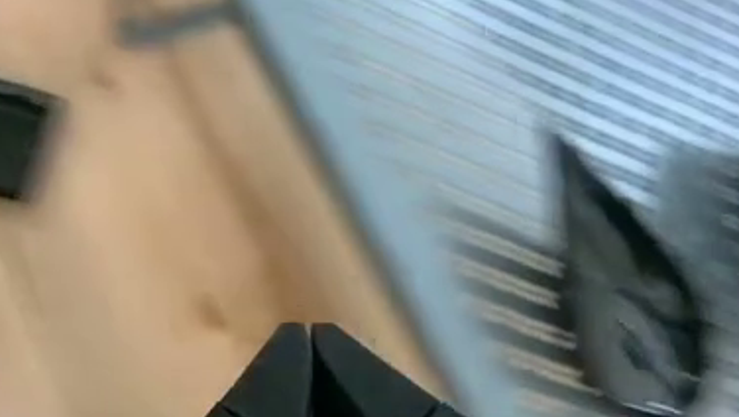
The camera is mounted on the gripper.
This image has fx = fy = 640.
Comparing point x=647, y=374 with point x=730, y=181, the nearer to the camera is point x=647, y=374.
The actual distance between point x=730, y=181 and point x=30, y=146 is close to 31 centimeters.
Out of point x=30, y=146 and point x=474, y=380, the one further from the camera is point x=30, y=146.
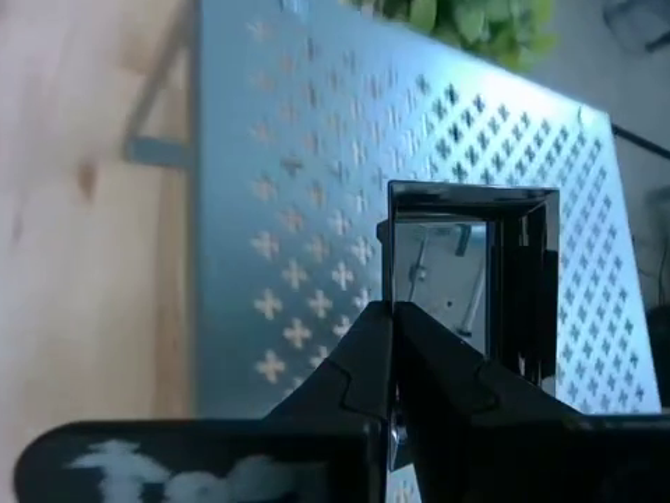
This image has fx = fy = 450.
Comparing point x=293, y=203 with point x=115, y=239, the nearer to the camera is point x=293, y=203.
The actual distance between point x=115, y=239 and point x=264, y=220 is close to 16 centimeters.
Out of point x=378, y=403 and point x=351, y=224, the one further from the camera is point x=351, y=224.
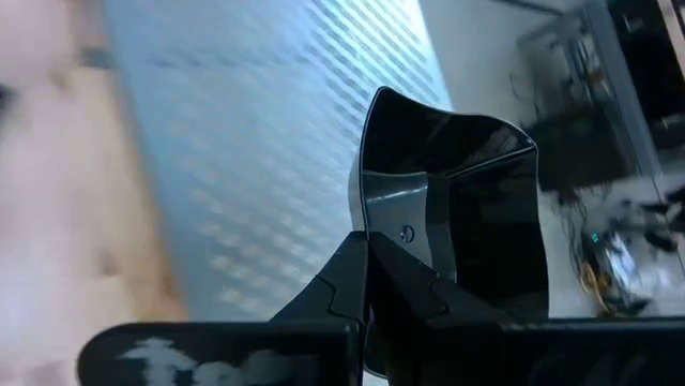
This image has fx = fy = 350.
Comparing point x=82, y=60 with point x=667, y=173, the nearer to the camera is point x=82, y=60.
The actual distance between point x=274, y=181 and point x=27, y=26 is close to 22 centimeters.
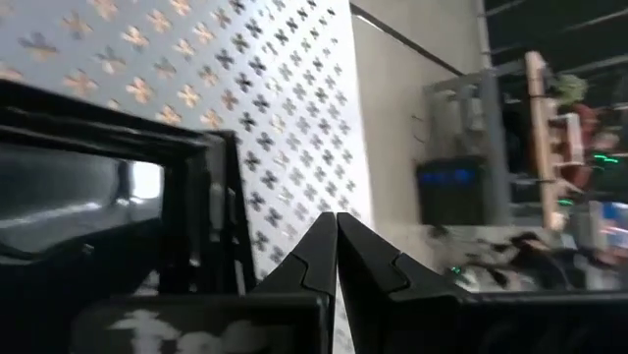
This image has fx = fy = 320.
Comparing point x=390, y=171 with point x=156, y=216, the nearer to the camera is point x=156, y=216.
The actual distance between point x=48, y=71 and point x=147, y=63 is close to 3 centimeters.
